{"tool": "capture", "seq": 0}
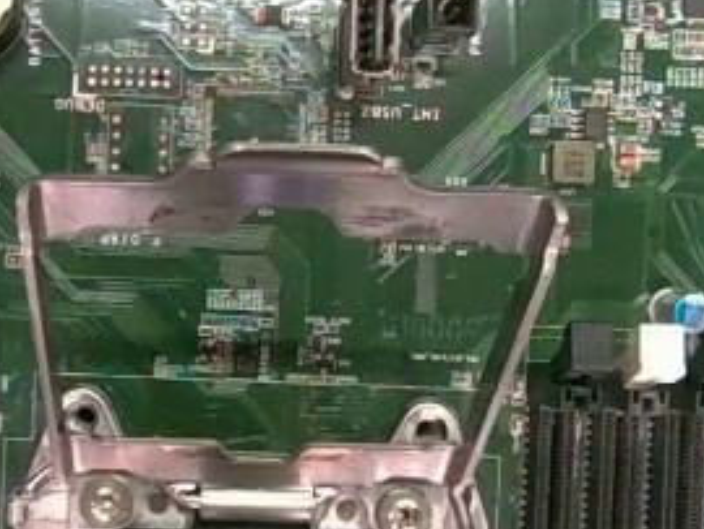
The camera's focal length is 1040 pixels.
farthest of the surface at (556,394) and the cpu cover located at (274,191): The surface at (556,394).
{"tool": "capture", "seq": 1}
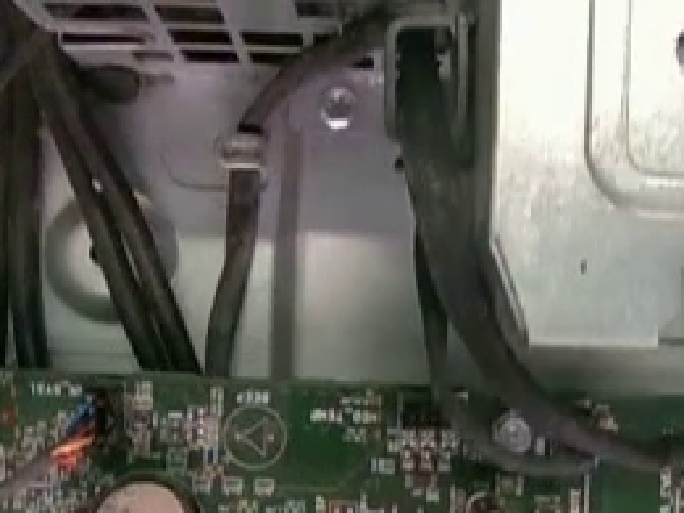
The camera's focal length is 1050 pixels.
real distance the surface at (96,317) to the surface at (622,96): 0.13 m.
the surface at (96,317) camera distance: 0.22 m.
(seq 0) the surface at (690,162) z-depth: 0.18 m.
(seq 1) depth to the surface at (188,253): 0.22 m.
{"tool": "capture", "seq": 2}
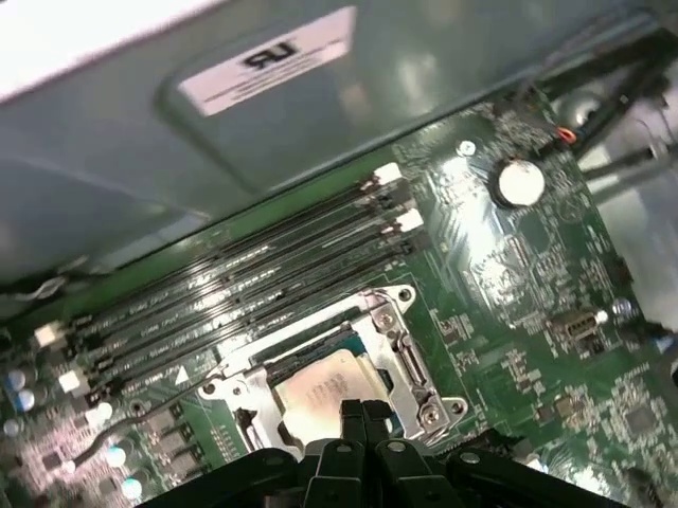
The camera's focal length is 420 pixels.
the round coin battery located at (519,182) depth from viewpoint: 0.18 m.
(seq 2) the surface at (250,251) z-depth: 0.18 m.
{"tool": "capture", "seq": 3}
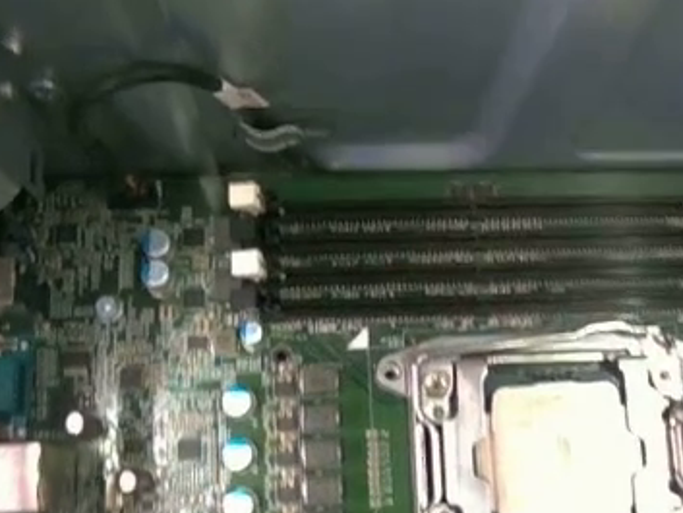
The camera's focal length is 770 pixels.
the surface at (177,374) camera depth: 0.23 m.
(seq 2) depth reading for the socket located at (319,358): 0.18 m.
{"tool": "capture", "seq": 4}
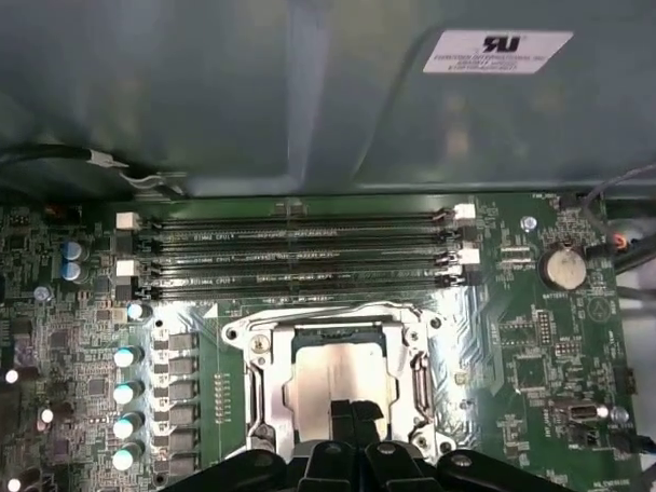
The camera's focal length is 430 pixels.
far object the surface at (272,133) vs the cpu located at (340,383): The cpu located at (340,383).
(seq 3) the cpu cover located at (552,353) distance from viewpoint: 0.22 m.
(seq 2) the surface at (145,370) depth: 0.18 m.
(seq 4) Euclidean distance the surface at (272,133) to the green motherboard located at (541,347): 0.16 m.
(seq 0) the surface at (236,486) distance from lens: 0.16 m.
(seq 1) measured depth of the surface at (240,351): 0.22 m.
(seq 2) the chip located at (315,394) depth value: 0.18 m.
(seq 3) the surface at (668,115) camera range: 0.22 m.
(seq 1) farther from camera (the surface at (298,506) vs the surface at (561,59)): The surface at (298,506).
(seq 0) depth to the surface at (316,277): 0.17 m.
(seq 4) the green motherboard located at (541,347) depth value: 0.21 m.
